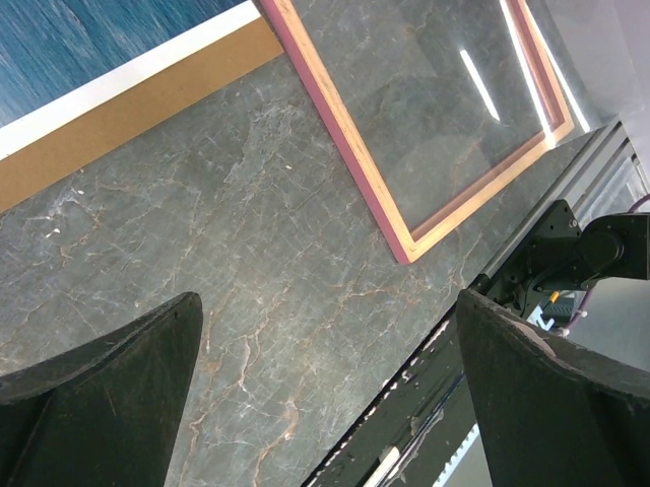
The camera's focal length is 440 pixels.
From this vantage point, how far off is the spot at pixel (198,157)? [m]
Maybe 0.36 m.

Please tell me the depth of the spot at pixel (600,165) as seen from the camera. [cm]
Estimated at 63 cm.

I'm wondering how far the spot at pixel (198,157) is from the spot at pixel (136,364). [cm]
The distance is about 28 cm.

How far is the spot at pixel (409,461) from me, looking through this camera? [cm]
The spot at pixel (409,461) sits about 43 cm away.

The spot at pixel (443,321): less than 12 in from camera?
No

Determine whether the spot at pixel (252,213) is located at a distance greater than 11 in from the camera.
Yes

